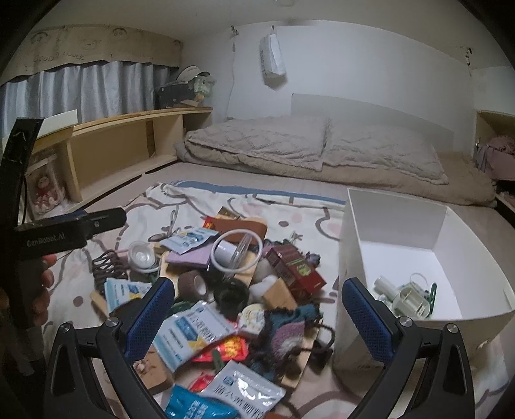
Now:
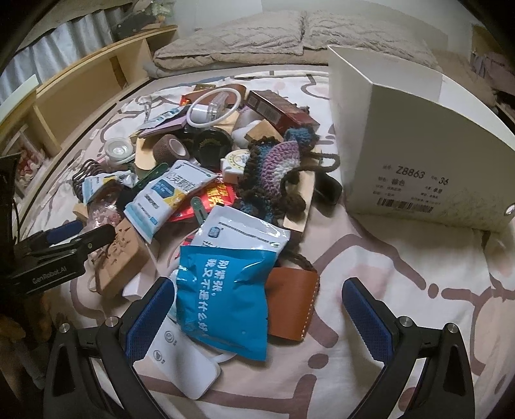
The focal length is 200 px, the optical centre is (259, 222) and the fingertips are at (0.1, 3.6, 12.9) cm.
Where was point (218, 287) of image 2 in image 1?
out of view
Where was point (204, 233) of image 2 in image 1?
[220, 379]
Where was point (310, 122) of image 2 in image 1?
[318, 285]
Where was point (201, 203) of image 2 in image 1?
[219, 353]
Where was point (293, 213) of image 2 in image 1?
[290, 375]
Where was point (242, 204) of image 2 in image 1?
[252, 362]
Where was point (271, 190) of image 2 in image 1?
[277, 356]
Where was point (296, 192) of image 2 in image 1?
[295, 362]
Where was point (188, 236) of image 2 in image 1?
[205, 374]
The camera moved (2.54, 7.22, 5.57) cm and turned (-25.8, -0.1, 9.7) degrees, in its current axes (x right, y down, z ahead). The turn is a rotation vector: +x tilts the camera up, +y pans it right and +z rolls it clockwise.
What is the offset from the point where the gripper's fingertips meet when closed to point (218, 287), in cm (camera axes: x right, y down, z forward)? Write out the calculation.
Match in image 1: out of view, so can't triangulate
Estimated depth: about 10.5 cm
Right of the camera: about -2.3 cm
Down from the camera: about 3.6 cm
Offset = (right, down, depth) - fingertips = (-2.3, 3.6, 10.5) - (0.1, 3.6, 12.9) = (-2.4, 0.0, -2.4) cm
Between the fingers? maybe
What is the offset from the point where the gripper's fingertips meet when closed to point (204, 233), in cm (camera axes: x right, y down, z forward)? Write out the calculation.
Match in image 1: (220, 379)
Lens distortion: noticeable, but triangulation still works here
Without the rotation = (220, 379) rotated by (25.8, 0.1, -9.7) degrees = (243, 269)
Parallax in x = 243 - 204 = 39 px
Pixels from centre = 243 - 259 = -16 px
Depth = (focal length * move right - pixels from centre * move ahead) / parallax = (200 * 2.54 - (-16) * 5.57) / 39 = (508 - (-89.12)) / 39 = 597.12 / 39 = 15.3 cm
Right of the camera = (x - centre x) * depth / focal length = (204 - 259) * 15.3 / 200 = -4.2 cm
Down from the camera = (y - centre y) * depth / focal length = (233 - 222) * 15.3 / 200 = 0.8 cm
Offset = (right, down, depth) - fingertips = (-4.2, 0.8, 15.3) - (0.1, 3.6, 12.9) = (-4.3, -2.8, 2.4) cm
Between the fingers? no
